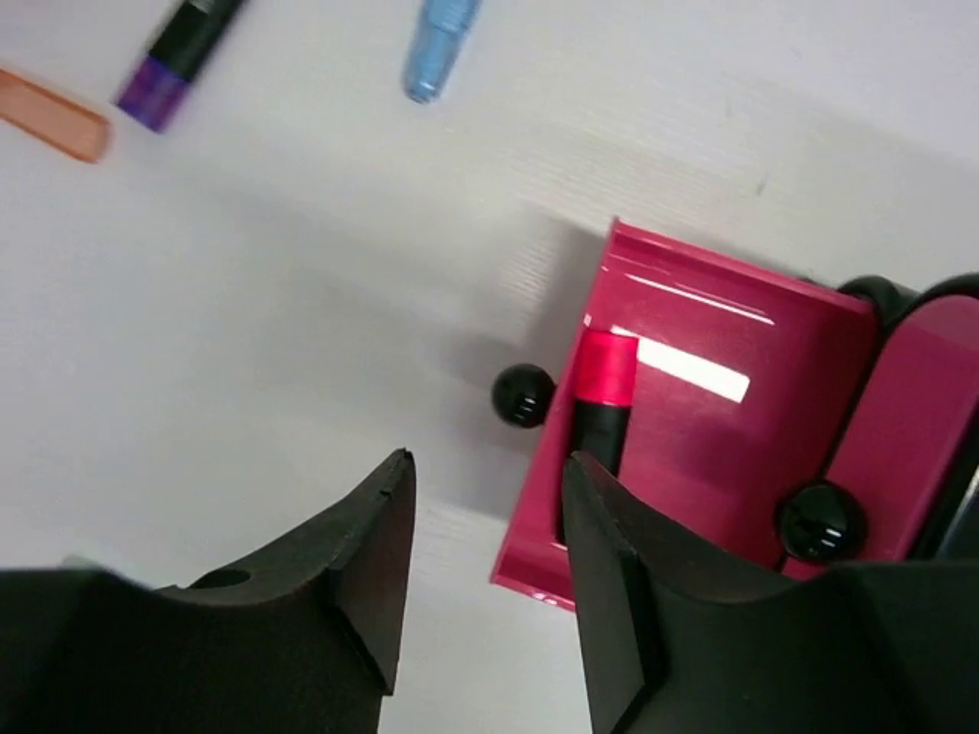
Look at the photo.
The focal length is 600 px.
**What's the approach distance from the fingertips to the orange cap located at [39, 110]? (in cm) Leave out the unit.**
23.4

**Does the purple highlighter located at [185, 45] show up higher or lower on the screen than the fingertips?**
higher

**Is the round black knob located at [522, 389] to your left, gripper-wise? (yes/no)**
no

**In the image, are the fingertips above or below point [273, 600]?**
above

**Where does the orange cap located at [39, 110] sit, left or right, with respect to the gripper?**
left

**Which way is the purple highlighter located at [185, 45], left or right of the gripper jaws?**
left

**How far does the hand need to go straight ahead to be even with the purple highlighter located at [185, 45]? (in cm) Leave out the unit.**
25.4

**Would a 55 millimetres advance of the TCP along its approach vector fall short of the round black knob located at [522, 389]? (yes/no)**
yes

